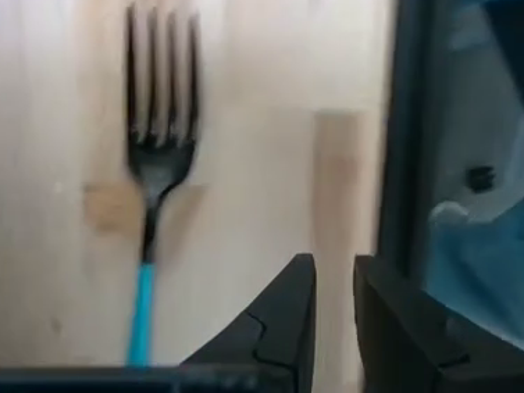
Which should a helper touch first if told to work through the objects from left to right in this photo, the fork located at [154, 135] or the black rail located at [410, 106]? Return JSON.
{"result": "the fork"}
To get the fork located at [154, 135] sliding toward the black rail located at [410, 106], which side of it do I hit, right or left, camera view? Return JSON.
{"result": "left"}
